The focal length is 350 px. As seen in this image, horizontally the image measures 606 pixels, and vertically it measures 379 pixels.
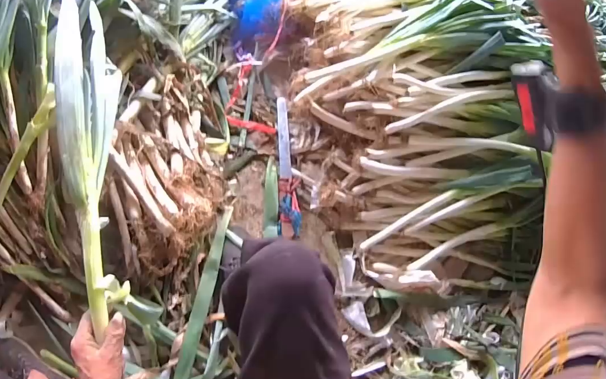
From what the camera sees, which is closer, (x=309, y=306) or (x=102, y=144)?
(x=309, y=306)

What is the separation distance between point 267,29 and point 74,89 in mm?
712

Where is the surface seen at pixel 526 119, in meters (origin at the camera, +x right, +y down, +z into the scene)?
(0.192, -0.056, 0.251)

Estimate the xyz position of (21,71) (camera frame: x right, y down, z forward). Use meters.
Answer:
(-0.604, -0.253, 0.549)

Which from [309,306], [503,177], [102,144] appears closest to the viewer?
[309,306]

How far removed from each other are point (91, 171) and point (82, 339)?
223mm

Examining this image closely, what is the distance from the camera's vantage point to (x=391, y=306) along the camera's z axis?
86.6 centimetres

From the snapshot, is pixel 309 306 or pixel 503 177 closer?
pixel 309 306

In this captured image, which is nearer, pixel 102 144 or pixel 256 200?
pixel 102 144

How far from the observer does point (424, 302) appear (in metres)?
0.863

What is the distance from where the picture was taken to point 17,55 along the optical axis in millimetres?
549

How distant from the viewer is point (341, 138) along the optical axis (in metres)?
0.962

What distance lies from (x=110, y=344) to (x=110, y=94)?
1.236ft

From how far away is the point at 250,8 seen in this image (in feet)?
3.308

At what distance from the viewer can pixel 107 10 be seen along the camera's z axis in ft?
2.149

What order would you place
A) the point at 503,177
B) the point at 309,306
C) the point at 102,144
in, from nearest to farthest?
the point at 309,306 → the point at 102,144 → the point at 503,177

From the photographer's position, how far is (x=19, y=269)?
0.578 m

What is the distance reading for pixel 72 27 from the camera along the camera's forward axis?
1.552ft

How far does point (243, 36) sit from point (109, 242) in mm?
727

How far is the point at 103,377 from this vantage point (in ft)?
1.008

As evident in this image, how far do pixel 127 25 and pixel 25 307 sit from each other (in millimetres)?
748

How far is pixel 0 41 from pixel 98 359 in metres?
0.674

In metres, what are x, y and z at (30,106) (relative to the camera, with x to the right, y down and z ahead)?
(-0.571, -0.171, 0.565)
